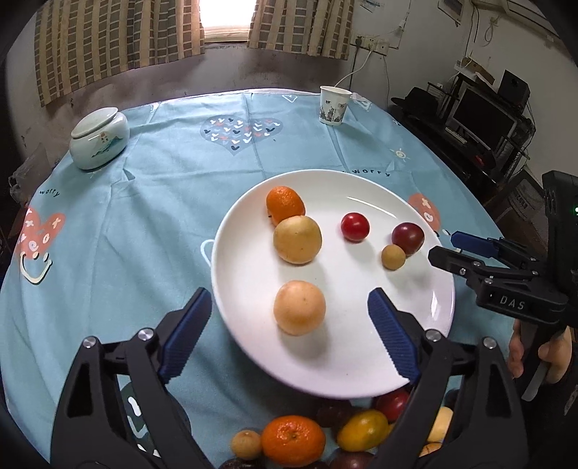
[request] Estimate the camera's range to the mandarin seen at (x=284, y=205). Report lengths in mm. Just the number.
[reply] 216
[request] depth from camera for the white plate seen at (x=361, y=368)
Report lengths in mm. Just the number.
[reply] 157
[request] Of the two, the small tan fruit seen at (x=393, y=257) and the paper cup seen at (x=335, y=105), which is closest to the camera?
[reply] small tan fruit
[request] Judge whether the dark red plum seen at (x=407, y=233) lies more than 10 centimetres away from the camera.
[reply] yes
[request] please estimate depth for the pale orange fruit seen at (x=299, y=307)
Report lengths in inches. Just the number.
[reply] 6.4
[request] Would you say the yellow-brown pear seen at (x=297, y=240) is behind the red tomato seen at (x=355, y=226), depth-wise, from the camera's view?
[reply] no
